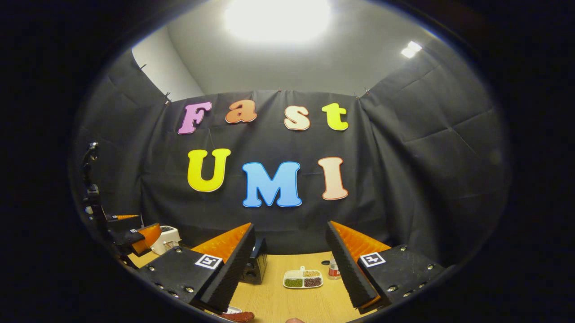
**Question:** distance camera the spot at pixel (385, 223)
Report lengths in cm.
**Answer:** 69 cm

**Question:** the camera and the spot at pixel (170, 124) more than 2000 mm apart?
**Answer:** No

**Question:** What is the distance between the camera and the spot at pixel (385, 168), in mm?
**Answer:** 762 mm

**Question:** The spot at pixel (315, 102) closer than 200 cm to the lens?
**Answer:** Yes

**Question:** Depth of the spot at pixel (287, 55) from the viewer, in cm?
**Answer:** 140 cm

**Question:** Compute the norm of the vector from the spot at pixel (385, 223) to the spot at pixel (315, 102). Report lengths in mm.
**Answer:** 1105 mm

